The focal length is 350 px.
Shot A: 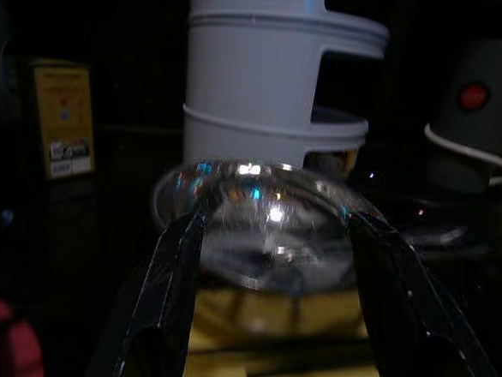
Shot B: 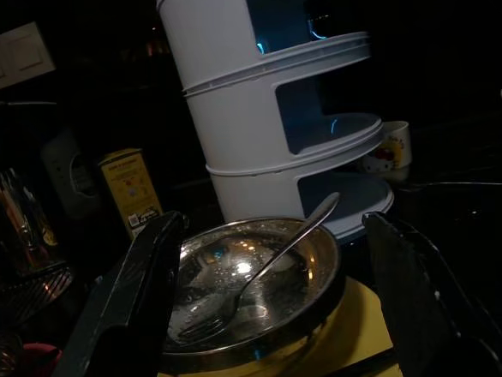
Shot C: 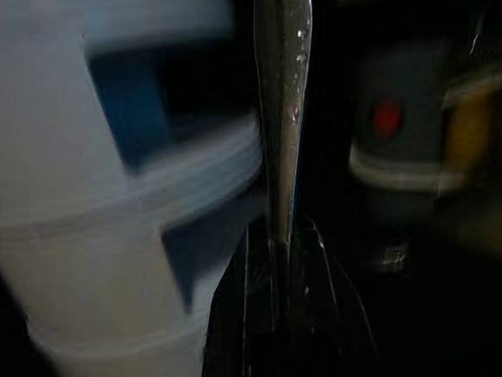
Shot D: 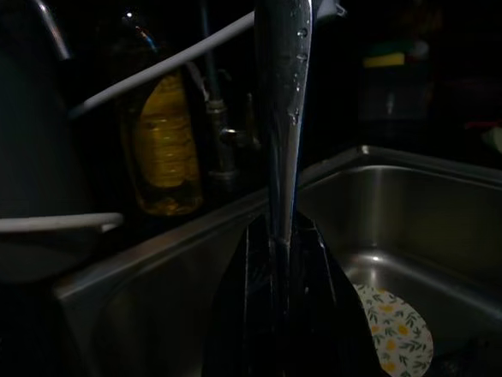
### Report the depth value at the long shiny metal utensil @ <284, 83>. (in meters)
around 0.080 m

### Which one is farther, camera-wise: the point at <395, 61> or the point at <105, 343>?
the point at <395, 61>

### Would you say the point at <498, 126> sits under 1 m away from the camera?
yes

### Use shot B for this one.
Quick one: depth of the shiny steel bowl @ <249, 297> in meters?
around 0.271 m

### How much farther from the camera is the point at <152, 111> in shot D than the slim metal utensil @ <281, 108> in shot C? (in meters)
0.310 m

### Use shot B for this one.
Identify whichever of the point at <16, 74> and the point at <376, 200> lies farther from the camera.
the point at <16, 74>

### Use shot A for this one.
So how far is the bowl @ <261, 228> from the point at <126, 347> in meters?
around 0.198 m

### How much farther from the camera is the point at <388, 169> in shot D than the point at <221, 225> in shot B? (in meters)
0.196 m

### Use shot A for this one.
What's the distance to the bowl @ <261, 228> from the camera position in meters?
around 0.258 m

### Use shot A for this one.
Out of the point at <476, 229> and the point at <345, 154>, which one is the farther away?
the point at <345, 154>

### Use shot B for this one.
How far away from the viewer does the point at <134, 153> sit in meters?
around 0.558 m

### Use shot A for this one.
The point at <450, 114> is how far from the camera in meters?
around 0.571 m

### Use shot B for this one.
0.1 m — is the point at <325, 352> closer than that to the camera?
no

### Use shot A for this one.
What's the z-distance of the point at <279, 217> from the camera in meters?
around 0.270 m

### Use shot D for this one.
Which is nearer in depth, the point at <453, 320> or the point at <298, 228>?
the point at <298, 228>

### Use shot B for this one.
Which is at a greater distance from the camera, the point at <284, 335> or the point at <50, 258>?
the point at <50, 258>

